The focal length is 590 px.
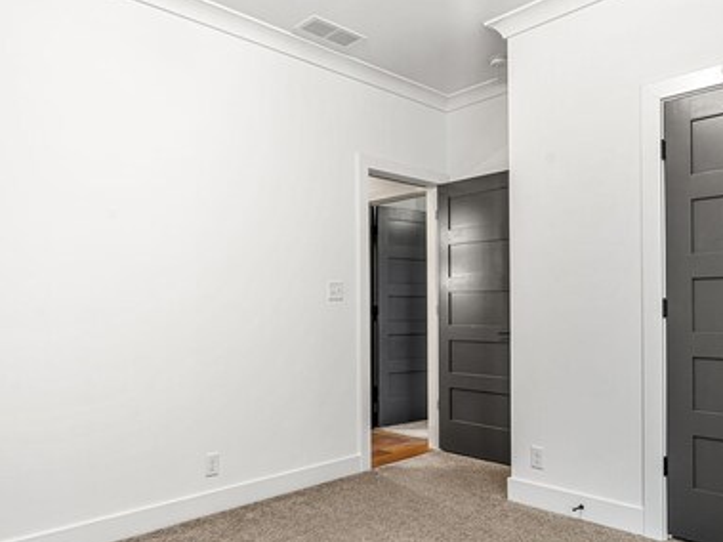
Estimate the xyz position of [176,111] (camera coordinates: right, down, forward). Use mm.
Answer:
(-1039, -889, 3439)

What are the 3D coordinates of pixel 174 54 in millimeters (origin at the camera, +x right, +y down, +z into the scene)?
(-1047, -1208, 3452)

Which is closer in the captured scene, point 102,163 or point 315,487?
point 102,163

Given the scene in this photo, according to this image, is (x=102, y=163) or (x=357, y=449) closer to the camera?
(x=102, y=163)

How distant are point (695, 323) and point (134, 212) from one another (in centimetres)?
294

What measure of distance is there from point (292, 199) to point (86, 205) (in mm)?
1292

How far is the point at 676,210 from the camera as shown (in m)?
2.95

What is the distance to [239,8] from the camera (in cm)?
361

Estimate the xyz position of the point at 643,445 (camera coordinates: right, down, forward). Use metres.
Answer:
(1.46, 0.91, 2.97)

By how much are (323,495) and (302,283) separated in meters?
1.38

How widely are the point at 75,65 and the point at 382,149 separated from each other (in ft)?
7.06

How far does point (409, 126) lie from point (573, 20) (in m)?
1.59

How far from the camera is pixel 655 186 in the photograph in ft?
9.84

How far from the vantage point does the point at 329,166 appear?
4.18 m

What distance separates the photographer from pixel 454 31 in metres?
3.85

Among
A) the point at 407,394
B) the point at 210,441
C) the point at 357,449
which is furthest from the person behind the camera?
the point at 407,394

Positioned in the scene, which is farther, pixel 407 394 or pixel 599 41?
pixel 407 394

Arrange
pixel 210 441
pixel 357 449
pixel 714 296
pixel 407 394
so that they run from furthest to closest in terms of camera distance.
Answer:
1. pixel 407 394
2. pixel 357 449
3. pixel 210 441
4. pixel 714 296

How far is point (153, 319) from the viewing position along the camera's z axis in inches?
128

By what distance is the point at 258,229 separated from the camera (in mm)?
3753

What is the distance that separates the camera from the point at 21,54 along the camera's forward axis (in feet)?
9.55

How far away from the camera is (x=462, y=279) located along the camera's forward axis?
4.65 metres

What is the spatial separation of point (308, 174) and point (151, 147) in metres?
1.07
